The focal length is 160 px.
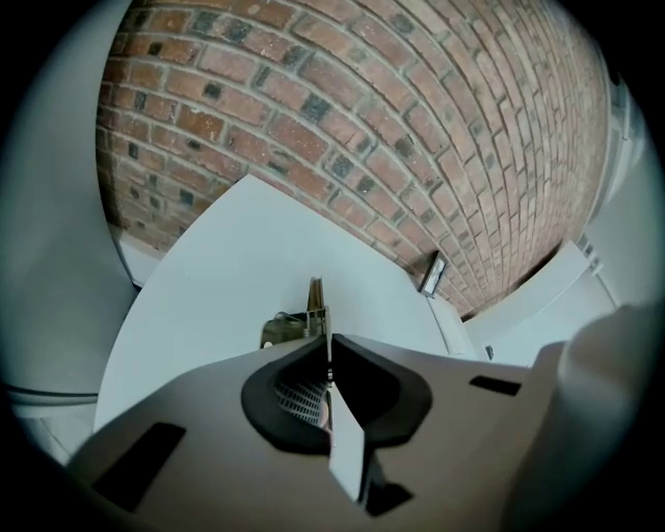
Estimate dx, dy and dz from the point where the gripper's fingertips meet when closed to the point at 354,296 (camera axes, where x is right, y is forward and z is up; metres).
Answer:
(0.032, 0.151, -0.004)

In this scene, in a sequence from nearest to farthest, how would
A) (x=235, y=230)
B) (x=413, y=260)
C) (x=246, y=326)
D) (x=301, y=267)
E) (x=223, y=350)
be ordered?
(x=223, y=350) → (x=246, y=326) → (x=235, y=230) → (x=301, y=267) → (x=413, y=260)

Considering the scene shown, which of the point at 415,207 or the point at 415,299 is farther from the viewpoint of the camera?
the point at 415,299

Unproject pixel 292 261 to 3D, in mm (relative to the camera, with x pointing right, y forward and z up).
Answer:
(-54, 214, 2)

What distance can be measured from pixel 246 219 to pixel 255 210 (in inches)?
1.17

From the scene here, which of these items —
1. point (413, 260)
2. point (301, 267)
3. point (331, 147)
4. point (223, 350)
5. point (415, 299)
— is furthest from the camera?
point (413, 260)

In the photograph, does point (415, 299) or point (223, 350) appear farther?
point (415, 299)

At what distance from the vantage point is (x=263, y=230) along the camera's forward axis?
210mm

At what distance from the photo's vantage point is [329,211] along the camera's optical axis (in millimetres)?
352

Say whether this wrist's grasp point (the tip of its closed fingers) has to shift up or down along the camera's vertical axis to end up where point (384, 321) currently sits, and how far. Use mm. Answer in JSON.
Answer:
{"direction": "down", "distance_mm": 57}

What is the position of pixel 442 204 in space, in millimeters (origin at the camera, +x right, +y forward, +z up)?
(294, 352, 157)

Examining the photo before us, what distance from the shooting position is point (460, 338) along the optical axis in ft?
1.780

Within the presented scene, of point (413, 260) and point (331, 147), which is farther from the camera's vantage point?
point (413, 260)

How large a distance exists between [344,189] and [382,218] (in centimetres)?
12.8

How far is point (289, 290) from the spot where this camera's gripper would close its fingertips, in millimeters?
95

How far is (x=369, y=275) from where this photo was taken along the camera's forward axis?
336 mm

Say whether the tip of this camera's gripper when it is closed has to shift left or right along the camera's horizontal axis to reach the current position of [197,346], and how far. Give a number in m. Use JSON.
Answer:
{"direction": "left", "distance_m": 0.111}

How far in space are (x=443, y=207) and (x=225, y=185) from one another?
531 mm

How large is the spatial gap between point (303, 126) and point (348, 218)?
21.9cm

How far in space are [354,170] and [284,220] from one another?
0.572ft

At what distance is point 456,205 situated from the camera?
13.90 inches

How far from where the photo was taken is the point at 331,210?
350 mm

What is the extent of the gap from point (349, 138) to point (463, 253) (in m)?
0.581

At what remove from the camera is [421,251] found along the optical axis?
480 millimetres

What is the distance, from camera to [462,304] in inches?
36.33

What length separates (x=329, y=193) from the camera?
320 millimetres

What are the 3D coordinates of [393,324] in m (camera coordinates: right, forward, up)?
(0.123, 0.288, -0.123)
